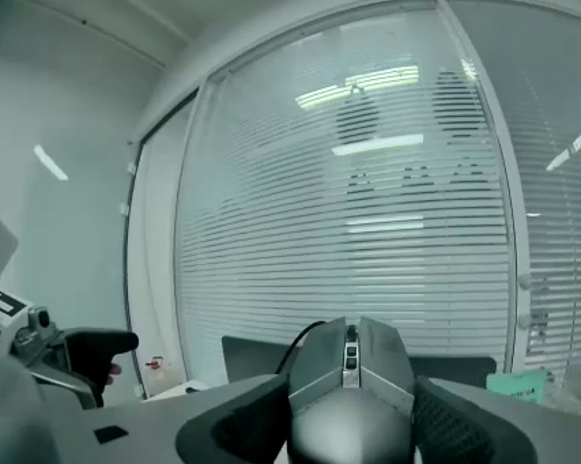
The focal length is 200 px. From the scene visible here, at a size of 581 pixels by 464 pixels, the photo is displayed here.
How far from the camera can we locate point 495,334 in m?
0.284

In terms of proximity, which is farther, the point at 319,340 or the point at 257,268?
the point at 257,268

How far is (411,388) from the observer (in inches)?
2.67

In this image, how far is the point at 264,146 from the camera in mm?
810

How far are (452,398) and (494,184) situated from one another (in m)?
0.571

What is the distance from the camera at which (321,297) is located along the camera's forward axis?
55.8cm

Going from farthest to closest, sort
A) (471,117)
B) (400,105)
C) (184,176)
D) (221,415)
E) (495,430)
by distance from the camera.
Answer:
1. (184,176)
2. (400,105)
3. (471,117)
4. (221,415)
5. (495,430)

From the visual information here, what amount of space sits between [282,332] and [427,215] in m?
0.544

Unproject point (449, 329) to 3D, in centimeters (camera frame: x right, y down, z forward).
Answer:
(36.9, 22.4, 35.2)

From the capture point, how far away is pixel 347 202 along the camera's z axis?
57.4 cm

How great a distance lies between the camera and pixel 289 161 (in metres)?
0.726

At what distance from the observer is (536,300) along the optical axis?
236 mm

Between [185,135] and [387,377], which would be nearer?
[387,377]

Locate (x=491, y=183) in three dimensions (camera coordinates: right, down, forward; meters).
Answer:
(0.481, -0.154, 0.364)

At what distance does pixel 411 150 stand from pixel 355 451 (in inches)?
24.83

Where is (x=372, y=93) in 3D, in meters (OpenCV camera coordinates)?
(0.237, -0.473, 0.610)

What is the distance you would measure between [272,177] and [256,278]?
1.149 feet

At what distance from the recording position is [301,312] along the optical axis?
584 mm

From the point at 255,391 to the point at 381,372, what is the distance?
61 mm

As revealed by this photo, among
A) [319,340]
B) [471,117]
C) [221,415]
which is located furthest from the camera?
[471,117]

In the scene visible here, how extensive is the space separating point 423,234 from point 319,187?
33.8 centimetres

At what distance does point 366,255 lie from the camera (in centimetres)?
51.2

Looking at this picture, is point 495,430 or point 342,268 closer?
point 495,430
